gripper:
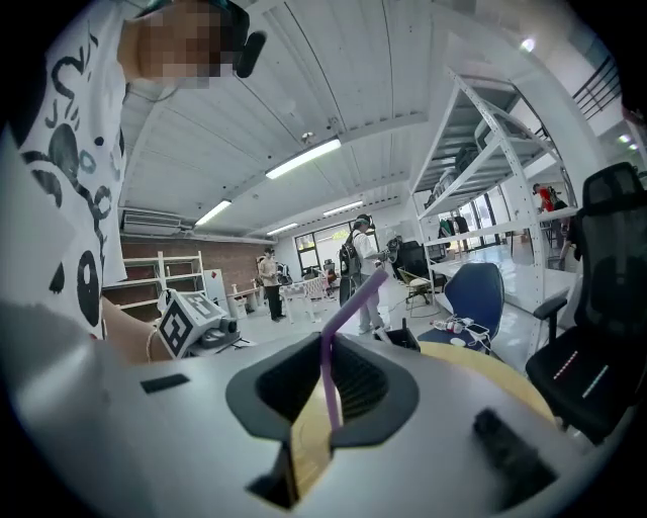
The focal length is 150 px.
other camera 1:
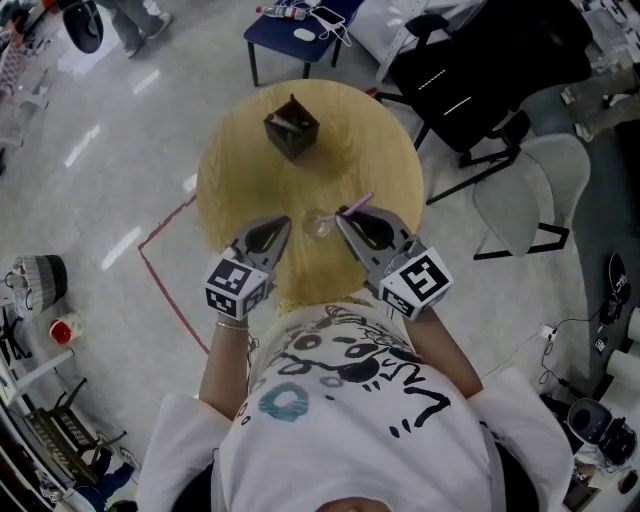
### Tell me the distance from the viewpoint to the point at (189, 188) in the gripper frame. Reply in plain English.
Looks like 2.18 m.

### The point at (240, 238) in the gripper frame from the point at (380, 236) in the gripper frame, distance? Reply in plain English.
Looks like 4.65 m.

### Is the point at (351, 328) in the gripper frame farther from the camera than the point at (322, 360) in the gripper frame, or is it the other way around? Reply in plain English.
My answer is the point at (351, 328) in the gripper frame.

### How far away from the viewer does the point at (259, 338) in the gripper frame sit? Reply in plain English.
I'd say 2.57 m.

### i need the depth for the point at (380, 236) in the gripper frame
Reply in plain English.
I'd say 4.71 m.

